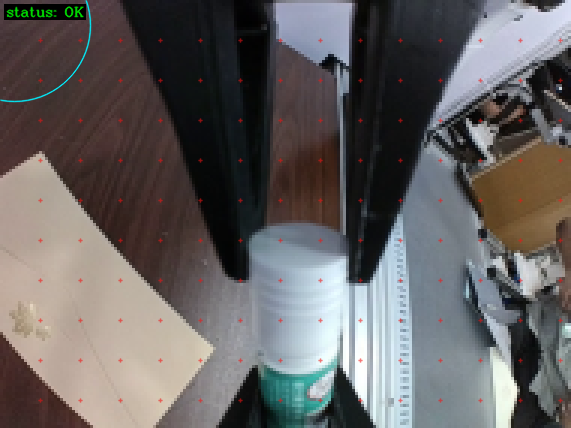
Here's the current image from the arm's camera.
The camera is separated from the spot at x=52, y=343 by 146 mm.
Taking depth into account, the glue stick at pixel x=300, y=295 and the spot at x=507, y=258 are 974 mm apart.
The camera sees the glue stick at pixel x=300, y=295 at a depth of 51 mm.
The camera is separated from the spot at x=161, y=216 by 237 mm.
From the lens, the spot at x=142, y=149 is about 248 mm away.
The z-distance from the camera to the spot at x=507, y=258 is 763 mm.
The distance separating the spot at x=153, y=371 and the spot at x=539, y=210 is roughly 2945 mm.
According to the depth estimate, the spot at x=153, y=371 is 182 mm from the camera.
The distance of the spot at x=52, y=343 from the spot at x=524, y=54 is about 868 mm.
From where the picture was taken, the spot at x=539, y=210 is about 2044 mm away.
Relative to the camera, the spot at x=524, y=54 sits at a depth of 457 mm.
